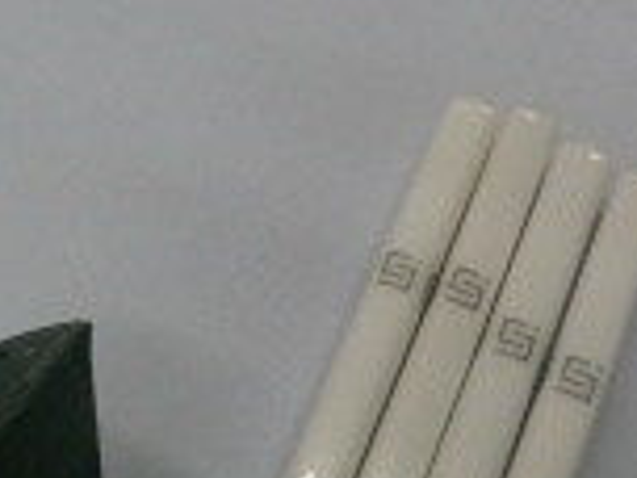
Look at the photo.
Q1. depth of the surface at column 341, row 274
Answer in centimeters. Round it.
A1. approximately 12 cm

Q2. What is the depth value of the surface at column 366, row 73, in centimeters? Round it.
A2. approximately 14 cm

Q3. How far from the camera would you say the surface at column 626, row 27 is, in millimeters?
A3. approximately 141 mm

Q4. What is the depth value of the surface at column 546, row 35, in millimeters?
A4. approximately 140 mm

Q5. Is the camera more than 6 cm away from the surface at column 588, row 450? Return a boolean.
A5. true

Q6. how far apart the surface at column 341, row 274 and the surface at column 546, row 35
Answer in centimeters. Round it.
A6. approximately 5 cm

